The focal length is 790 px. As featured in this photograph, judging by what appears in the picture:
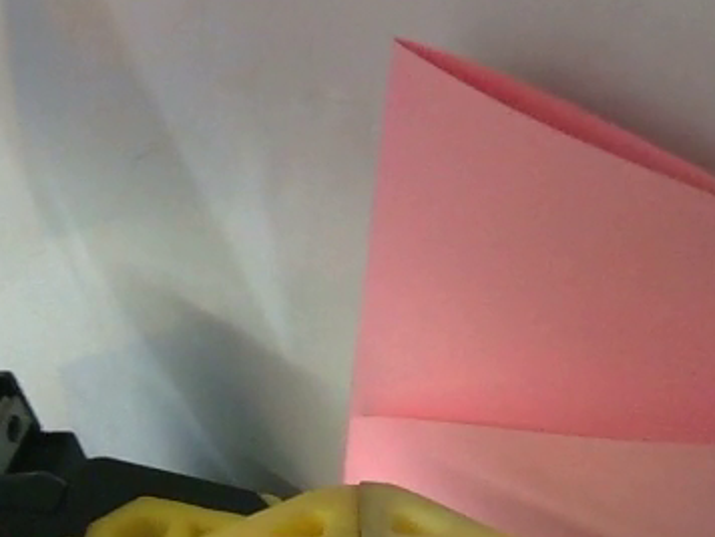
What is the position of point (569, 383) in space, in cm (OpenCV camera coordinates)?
(2.9, 1.5, 10.7)

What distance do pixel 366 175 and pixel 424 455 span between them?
4.8 centimetres

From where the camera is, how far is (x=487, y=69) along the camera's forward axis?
0.10 metres

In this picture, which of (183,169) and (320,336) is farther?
(183,169)

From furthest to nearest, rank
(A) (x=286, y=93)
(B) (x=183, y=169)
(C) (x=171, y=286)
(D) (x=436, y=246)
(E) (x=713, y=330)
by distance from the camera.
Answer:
(C) (x=171, y=286) → (B) (x=183, y=169) → (A) (x=286, y=93) → (D) (x=436, y=246) → (E) (x=713, y=330)

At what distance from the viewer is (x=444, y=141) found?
0.11 meters

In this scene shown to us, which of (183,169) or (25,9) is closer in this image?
(183,169)

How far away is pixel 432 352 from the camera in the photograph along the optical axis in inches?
5.03

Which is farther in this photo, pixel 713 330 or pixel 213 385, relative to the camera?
pixel 213 385

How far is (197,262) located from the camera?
18.6cm

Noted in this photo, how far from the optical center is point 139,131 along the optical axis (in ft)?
0.64

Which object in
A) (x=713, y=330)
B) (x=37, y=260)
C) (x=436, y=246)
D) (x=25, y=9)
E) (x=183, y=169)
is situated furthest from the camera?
(x=37, y=260)

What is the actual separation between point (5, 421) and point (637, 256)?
146 millimetres

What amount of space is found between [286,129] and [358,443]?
2.37 inches

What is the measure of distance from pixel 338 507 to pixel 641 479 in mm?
43

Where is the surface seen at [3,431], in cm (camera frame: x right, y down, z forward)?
(-8.0, 3.7, 17.8)

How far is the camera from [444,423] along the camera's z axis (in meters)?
0.13

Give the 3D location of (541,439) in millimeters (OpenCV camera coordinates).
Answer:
(26, 24, 114)

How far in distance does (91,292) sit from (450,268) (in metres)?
0.16

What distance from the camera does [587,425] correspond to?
107 millimetres

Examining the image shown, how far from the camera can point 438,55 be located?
4.36 inches

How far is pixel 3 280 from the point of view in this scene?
1.105 feet

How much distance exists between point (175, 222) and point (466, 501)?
9.8cm
